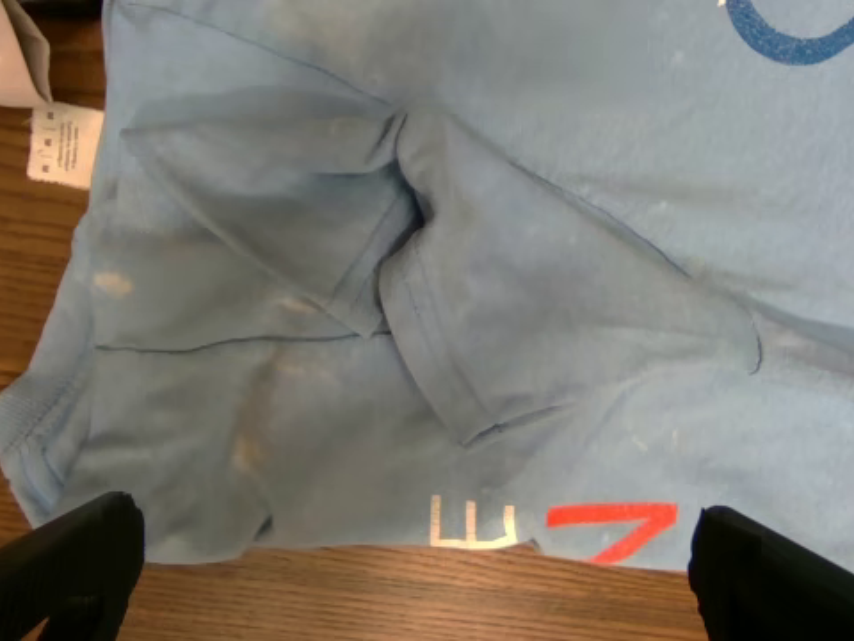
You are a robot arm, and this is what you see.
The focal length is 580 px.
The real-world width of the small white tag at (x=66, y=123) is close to 2 centimeters.
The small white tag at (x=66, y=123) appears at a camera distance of 19 centimeters.
